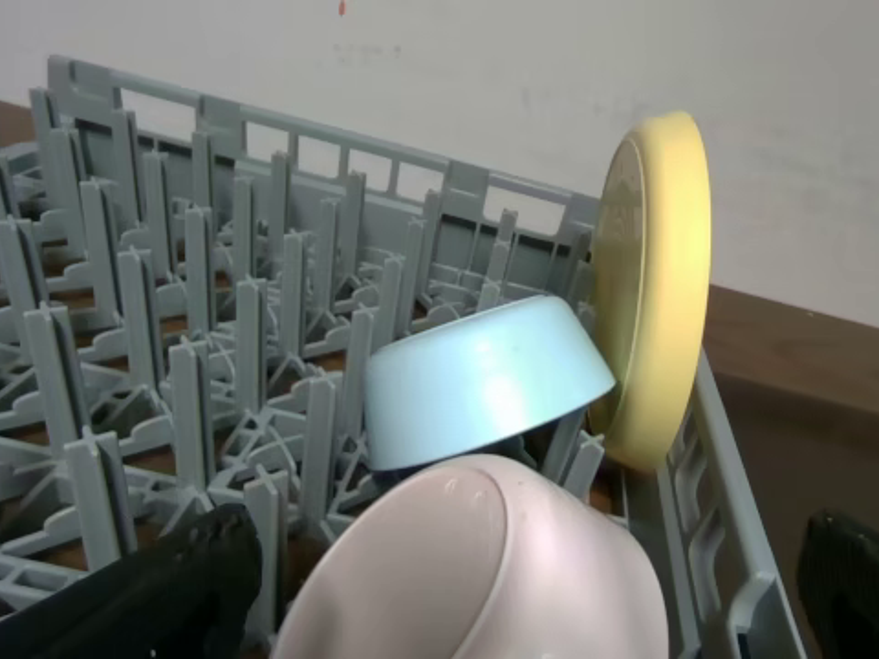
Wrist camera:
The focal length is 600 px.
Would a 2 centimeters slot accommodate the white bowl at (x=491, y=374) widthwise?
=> No
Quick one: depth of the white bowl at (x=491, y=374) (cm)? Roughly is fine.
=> 23
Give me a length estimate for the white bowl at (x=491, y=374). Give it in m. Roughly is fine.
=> 0.10
